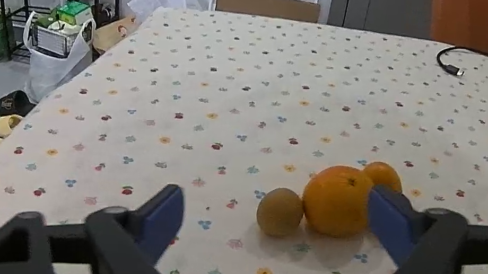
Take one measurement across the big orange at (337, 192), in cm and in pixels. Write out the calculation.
Actual span ~ 3.8 cm
Opposite edges: (331, 235), (341, 166)
Span in pixels = sqrt((341 - 331)**2 + (235 - 166)**2) = 70 px
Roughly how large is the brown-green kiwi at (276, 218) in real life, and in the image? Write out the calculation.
Actual span ~ 2.7 cm
Opposite edges: (270, 236), (289, 189)
Span in pixels = sqrt((289 - 270)**2 + (236 - 189)**2) = 51 px
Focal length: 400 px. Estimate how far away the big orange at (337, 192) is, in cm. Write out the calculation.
Depth = focal length * actual span / span in pixels = 400 * 3.8 / 70 = 21.7 cm
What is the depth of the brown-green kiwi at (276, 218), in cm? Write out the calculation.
Depth = focal length * actual span / span in pixels = 400 * 2.7 / 51 = 21.2 cm
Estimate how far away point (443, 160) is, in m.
0.290
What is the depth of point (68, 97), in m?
0.291
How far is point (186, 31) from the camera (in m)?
0.441
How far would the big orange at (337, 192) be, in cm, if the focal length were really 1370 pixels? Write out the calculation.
Depth = focal length * actual span / span in pixels = 1370 * 3.8 / 70 = 74.4 cm
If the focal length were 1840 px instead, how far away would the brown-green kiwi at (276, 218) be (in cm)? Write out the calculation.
Depth = focal length * actual span / span in pixels = 1840 * 2.7 / 51 = 97.4 cm
